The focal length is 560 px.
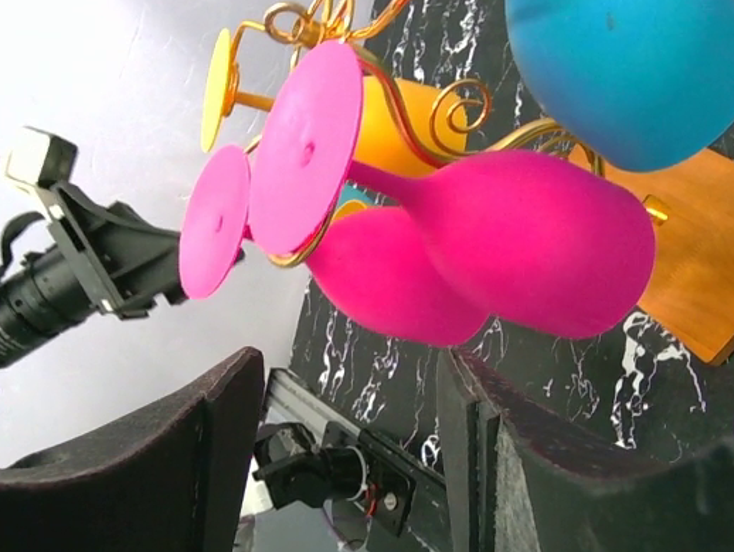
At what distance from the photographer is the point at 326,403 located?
0.799 metres

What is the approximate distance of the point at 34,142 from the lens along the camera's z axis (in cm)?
41.4

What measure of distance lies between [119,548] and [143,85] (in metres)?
0.825

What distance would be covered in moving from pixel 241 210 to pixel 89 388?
683 millimetres

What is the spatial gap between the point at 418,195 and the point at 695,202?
0.281 meters

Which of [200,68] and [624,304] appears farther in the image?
[200,68]

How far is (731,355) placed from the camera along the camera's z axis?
1.234 ft

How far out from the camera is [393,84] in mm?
277

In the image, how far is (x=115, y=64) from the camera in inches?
29.81

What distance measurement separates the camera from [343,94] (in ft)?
0.573

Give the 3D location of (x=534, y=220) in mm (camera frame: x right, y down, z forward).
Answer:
(66, -22, 219)

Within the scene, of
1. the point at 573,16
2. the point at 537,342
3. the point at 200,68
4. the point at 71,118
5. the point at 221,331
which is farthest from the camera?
the point at 221,331

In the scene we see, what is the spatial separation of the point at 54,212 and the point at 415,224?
294mm

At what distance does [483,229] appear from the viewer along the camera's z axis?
0.717 ft

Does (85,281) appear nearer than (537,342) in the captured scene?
Yes

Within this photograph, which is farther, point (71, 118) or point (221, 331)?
point (221, 331)

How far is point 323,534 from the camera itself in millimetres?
750

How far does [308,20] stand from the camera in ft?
0.834

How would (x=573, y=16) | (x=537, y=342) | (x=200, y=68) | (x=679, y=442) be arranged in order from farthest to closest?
(x=200, y=68)
(x=537, y=342)
(x=679, y=442)
(x=573, y=16)

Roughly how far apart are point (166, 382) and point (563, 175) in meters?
0.767

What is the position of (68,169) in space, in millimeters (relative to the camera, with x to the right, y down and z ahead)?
(-232, -82, 438)

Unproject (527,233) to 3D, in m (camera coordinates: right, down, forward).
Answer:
(0.064, -0.017, 0.219)

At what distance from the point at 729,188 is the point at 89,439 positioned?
426 mm
